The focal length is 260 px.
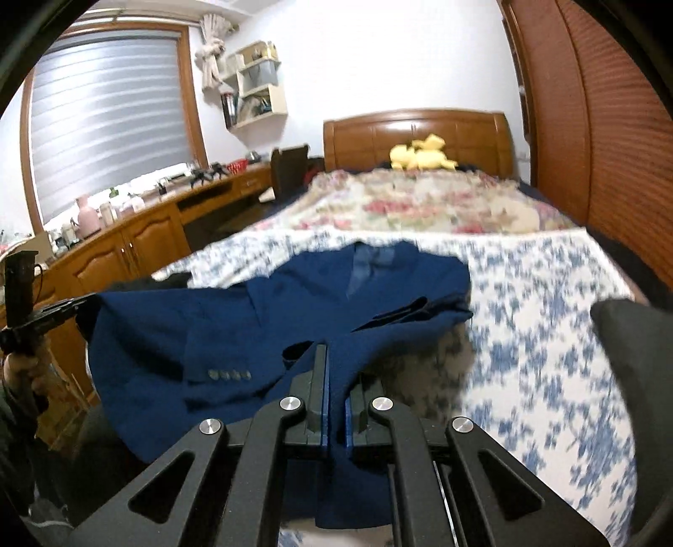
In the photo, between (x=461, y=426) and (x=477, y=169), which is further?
(x=477, y=169)

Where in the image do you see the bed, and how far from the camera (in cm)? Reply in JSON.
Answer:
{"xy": [539, 320], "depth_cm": 31.0}

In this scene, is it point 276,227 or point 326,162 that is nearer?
point 276,227

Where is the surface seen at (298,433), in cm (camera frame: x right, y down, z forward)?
(-1.1, 4.4, 7.1)

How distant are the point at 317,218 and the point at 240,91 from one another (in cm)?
174.5

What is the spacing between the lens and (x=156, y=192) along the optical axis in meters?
1.333

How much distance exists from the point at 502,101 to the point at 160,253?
2456 millimetres

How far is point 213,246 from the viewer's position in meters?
0.868

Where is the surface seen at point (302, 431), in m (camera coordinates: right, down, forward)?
(-0.010, 0.044, 0.071)

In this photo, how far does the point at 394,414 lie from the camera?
7.4 centimetres

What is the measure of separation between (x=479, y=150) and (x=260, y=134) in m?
1.840

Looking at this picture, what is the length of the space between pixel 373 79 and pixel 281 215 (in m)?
1.422

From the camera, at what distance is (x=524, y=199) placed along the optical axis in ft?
2.541

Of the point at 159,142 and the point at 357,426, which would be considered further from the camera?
the point at 159,142

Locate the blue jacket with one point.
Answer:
(261,320)

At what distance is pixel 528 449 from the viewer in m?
0.167

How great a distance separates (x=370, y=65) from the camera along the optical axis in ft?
4.783

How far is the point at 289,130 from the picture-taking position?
6.361 ft

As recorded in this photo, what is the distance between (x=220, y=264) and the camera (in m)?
0.697
